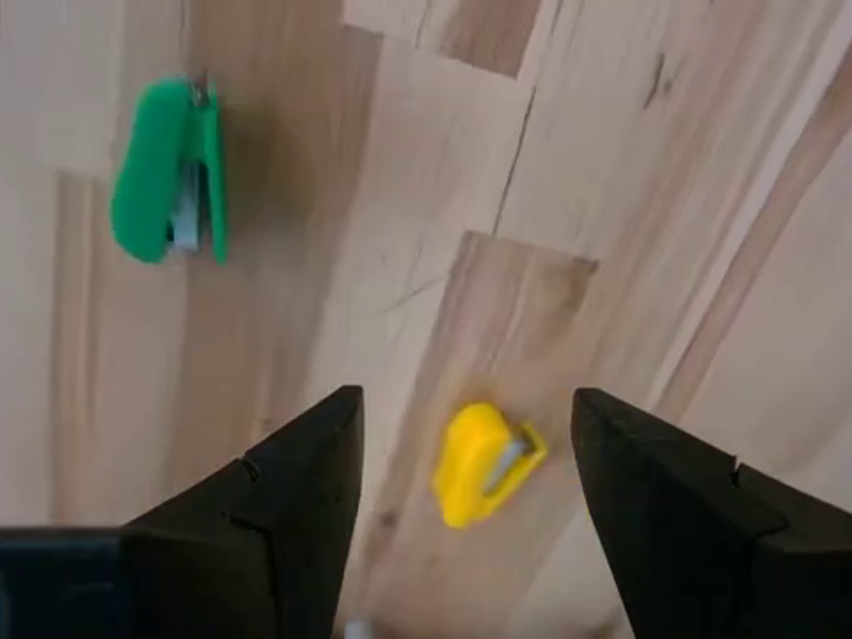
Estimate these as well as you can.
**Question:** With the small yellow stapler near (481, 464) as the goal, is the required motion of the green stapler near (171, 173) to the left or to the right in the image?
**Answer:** right

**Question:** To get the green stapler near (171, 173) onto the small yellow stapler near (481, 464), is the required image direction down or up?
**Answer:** down

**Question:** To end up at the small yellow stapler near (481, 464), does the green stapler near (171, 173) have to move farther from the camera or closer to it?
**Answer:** farther

